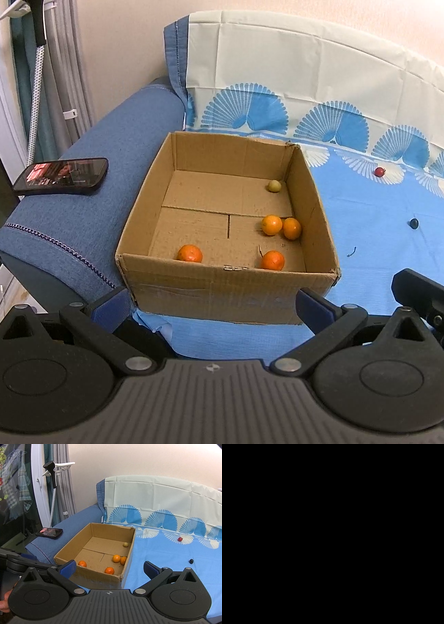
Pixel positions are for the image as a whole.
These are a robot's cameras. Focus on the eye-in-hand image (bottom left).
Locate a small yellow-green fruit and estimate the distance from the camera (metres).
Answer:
(125, 544), 0.582 metres

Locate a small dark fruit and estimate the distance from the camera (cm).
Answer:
[191, 561], 43.8 cm

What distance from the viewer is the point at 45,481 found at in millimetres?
829

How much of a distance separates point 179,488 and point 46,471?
1147mm

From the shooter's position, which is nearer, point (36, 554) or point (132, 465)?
point (36, 554)

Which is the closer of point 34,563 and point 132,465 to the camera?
point 34,563

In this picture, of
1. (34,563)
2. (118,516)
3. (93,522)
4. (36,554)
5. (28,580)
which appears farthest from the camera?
(118,516)

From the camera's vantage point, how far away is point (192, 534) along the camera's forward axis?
66.0 centimetres

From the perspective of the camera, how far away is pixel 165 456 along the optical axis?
0.597m

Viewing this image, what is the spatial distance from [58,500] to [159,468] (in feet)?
3.209

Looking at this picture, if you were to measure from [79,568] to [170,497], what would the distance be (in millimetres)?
759

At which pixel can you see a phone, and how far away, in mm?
[49, 532], 467 mm

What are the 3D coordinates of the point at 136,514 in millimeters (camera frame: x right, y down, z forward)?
(204, -176, 787)

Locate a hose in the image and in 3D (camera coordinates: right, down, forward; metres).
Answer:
[53, 504], at (-0.509, -0.288, 0.798)

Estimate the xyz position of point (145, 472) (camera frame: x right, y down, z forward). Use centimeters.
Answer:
(31.0, -56.1, 74.4)

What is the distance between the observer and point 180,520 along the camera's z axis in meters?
0.674

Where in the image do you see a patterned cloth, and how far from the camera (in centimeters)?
[159, 554], 54.4 centimeters

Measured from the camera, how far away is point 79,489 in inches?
42.43

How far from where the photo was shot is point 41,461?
73.3 centimetres

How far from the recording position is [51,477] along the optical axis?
2.295 ft

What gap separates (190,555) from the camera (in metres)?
0.489

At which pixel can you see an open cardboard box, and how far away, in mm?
[69, 550], 469 mm

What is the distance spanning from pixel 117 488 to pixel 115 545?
47.3 cm
